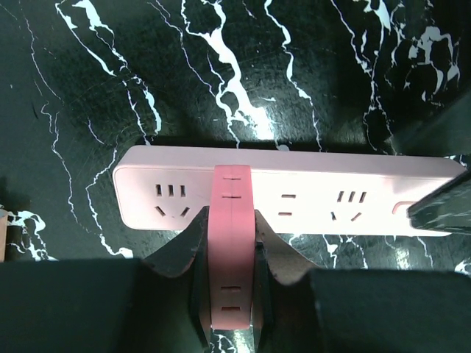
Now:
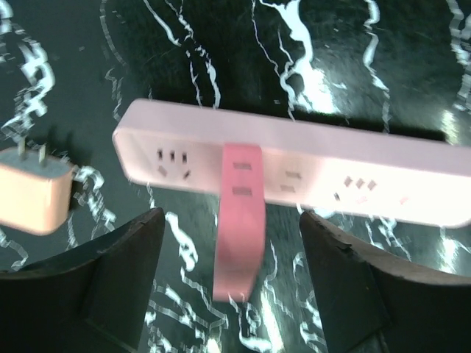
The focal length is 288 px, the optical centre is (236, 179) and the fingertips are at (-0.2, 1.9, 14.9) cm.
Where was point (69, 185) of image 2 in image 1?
[5, 232]
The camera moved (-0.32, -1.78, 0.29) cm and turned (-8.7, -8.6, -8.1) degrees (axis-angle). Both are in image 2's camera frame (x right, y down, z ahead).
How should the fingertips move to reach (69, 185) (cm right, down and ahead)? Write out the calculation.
Same point in image 1: (5, 232)
Lens distortion: small
Corrected for the turn = (5, 232) rotated by (8.7, 8.6, 8.1) degrees = (69, 158)
Shift in y = 158 - 185 = -27 px
Pixels from centre = 158 - 179 = -21 px
Depth = (focal length · move down - pixels from centre · move ahead) / shift = (288 · (-1.78) - (-21) · 0.29) / (-27) = (-512.64 - (-6.09)) / (-27) = -506.55 / (-27) = 18.8 cm
Right of the camera = (x - centre x) · depth / focal length = (69 - 236) · 18.8 / 288 = -10.9 cm
Down from the camera = (y - centre y) · depth / focal length = (185 - 179) · 18.8 / 288 = 0.4 cm
Offset = (right, down, depth) - fingertips = (-10.9, 0.4, 18.8) - (-0.2, 1.9, 14.9) = (-10.7, -1.5, 3.9) cm
Would the fingertips close on that exact spot? no
